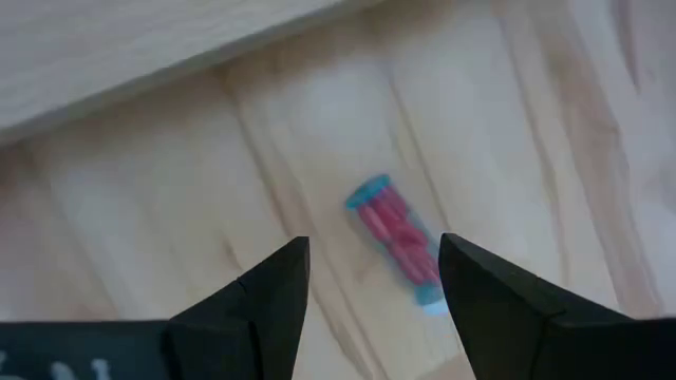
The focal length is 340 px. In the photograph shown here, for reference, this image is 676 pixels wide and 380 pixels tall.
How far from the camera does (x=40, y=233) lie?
13.4 cm

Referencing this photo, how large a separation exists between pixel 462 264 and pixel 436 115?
93 mm

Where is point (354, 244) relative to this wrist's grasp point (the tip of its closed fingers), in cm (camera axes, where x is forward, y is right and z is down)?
(5.1, -0.5, 0.6)

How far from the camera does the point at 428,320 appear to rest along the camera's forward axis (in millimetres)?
171

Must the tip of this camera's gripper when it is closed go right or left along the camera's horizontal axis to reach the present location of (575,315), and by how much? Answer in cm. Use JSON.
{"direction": "right", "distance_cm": 3.0}

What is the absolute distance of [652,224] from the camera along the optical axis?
194mm

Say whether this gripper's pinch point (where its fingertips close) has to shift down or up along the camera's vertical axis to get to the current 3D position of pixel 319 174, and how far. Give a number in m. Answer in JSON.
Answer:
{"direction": "up", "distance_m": 0.026}

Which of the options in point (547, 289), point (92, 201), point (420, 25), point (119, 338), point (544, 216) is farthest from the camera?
point (544, 216)

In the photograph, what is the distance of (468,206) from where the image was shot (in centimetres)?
17.0

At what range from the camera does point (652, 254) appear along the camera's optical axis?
196 mm

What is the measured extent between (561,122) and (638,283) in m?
0.106

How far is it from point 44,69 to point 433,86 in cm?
14.2

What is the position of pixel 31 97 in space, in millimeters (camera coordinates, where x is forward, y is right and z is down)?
(93, -84, -25)

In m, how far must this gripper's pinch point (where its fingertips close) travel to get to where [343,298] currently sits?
0.061

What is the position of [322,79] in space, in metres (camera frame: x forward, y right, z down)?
(0.151, -0.008, -0.049)

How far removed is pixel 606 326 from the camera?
4.7 cm

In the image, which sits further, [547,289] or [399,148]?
[399,148]

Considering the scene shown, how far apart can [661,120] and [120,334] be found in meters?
0.259

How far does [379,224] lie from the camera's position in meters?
0.146

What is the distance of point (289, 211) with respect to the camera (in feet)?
0.501

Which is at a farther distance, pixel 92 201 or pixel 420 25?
pixel 420 25

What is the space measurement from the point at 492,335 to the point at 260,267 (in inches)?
2.15

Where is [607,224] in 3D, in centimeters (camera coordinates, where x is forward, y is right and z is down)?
(18.8, 14.6, 1.8)

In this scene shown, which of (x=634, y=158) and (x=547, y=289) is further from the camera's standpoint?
(x=634, y=158)

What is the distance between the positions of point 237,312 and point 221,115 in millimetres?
104

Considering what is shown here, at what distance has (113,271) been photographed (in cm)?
14.0

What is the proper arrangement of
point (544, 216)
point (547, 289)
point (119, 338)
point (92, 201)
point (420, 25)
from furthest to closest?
point (544, 216)
point (420, 25)
point (92, 201)
point (547, 289)
point (119, 338)
